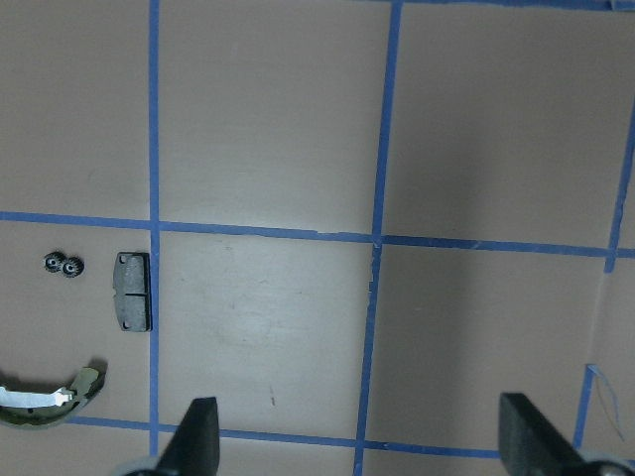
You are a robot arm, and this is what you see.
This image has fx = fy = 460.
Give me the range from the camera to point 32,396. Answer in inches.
20.2

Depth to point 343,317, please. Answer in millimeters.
504

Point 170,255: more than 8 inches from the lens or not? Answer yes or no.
Yes

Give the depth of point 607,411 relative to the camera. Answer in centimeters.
50.5

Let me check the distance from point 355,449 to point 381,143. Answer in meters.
0.346

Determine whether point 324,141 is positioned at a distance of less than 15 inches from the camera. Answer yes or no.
No

